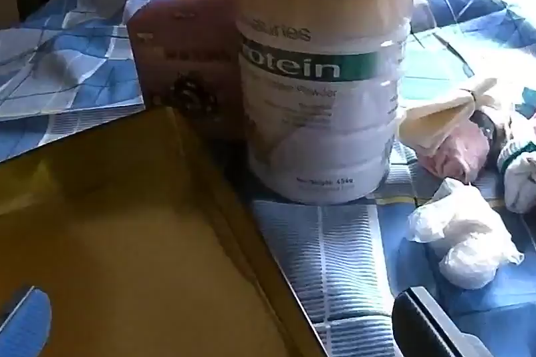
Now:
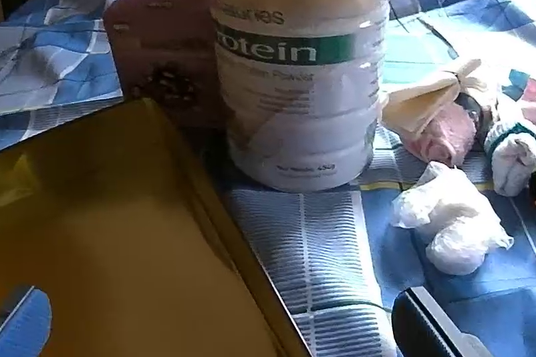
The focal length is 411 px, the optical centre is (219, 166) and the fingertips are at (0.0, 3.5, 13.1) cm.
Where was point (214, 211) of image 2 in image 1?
[234, 221]
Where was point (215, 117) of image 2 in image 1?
[236, 129]
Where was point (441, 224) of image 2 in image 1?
[455, 239]
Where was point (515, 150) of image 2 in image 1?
[527, 168]
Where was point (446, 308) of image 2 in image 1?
[453, 316]
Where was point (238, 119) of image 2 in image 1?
[259, 131]
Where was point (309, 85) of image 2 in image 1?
[331, 100]
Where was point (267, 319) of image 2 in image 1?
[286, 328]
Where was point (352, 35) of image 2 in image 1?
[375, 53]
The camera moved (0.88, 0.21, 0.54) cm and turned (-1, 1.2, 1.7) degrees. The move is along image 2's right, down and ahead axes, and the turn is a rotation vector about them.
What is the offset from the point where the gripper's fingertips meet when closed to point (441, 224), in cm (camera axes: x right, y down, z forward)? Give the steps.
Match in image 1: (455, 239)
Lens distortion: too large to triangulate
Depth by eye: about 22.3 cm
Right of the camera: about 13.6 cm
Down from the camera: about 3.5 cm
Offset = (right, down, depth) - fingertips = (13.6, 3.5, 22.3) - (0.0, 3.5, 13.1) = (13.6, 0.0, 9.2) cm
Would the fingertips close on that exact spot? no
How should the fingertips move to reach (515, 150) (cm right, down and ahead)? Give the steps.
Match in image 1: (527, 168)
Lens distortion: too large to triangulate
Depth by eye: about 24.5 cm
Right of the camera: about 21.8 cm
Down from the camera: about -1.2 cm
Offset = (right, down, depth) - fingertips = (21.8, -1.2, 24.5) - (0.0, 3.5, 13.1) = (21.8, -4.7, 11.4) cm
Would the fingertips close on that exact spot? no
